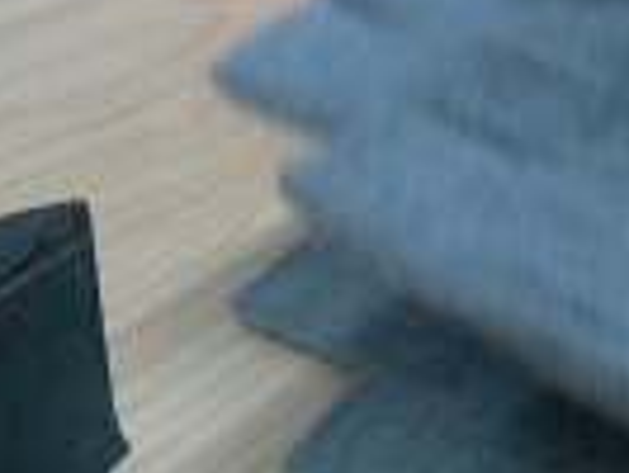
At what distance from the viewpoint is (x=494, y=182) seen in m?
0.136

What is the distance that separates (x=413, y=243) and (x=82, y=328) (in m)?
0.050

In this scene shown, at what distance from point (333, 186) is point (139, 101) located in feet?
0.518

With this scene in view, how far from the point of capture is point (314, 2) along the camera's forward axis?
0.174m

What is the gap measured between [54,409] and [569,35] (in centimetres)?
9.5

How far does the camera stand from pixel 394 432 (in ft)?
0.553

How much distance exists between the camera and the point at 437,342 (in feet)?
0.609

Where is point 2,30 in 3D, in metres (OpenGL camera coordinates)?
(-0.094, 0.063, -0.336)

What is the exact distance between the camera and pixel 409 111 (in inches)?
5.87

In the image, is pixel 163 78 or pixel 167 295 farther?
pixel 163 78

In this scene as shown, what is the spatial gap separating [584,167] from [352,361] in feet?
0.226

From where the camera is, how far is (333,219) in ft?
0.454

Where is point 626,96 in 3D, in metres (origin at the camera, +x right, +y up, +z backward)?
(0.044, 0.020, -0.139)

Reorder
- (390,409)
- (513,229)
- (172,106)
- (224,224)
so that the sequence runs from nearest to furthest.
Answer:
(513,229) < (390,409) < (224,224) < (172,106)

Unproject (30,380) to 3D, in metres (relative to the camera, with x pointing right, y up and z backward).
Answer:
(-0.022, -0.011, -0.086)

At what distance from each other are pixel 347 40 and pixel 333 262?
0.055m

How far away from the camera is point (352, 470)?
164 millimetres

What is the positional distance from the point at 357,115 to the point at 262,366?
6.2 centimetres

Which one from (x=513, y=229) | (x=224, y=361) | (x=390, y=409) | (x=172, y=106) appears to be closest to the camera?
(x=513, y=229)

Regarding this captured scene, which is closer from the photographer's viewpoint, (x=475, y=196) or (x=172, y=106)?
(x=475, y=196)

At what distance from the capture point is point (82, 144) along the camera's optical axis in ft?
0.891

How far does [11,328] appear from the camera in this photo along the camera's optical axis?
8.4cm
